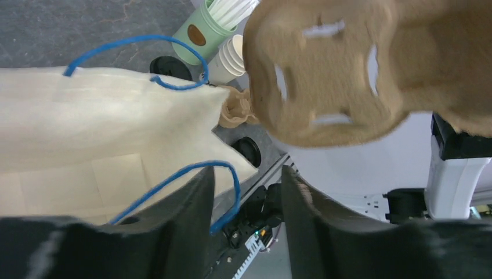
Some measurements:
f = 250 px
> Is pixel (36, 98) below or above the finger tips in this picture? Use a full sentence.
Pixel (36, 98) appears above the finger tips in the picture.
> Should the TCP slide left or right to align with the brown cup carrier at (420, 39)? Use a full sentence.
To reach the brown cup carrier at (420, 39), the hand has to go right.
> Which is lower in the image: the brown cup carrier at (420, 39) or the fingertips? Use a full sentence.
The fingertips are lower in the image.
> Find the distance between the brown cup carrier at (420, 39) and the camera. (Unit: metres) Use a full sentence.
The range from the camera to the brown cup carrier at (420, 39) is 0.132m.
